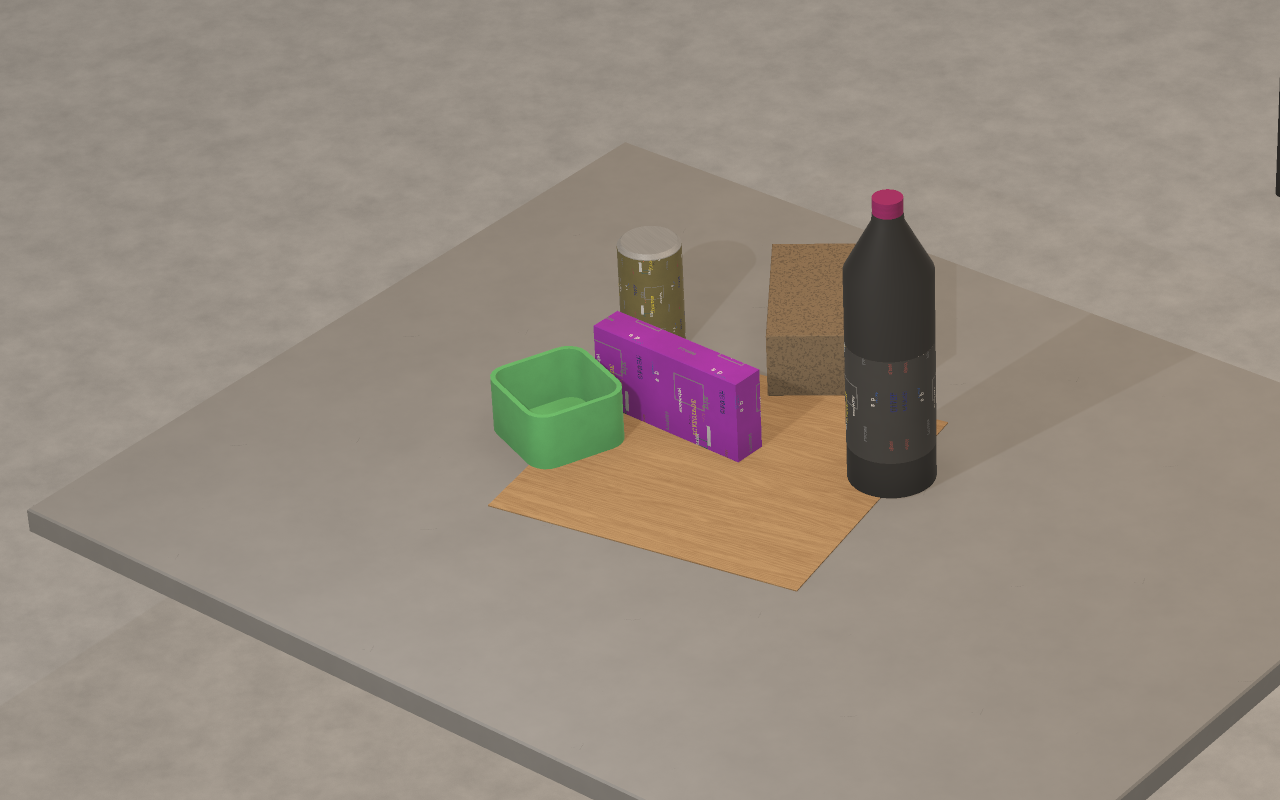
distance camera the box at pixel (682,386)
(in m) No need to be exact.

4.4m

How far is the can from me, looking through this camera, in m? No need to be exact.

4.5m

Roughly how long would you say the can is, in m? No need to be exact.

0.1m

